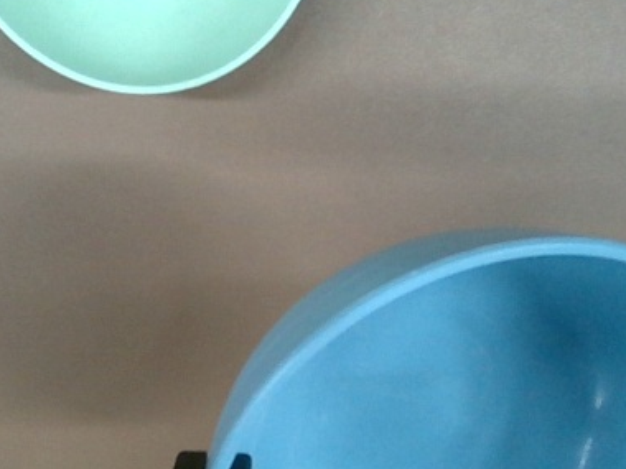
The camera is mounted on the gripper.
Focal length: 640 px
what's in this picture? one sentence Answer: A blue bowl at the lower right and part of a mint green one at the top left, both on a plain brown surface, with dark gripper tips just showing at the bottom edge.
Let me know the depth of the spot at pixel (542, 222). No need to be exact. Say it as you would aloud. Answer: three hundred fifty-five millimetres
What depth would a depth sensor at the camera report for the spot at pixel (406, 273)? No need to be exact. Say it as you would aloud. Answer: one hundred twenty-three millimetres
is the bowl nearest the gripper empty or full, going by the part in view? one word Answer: Empty
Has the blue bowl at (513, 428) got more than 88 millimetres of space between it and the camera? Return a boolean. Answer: true
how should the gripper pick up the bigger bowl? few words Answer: pinch the rim, keep it level
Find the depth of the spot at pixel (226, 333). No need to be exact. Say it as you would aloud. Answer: three hundred thirty-two millimetres
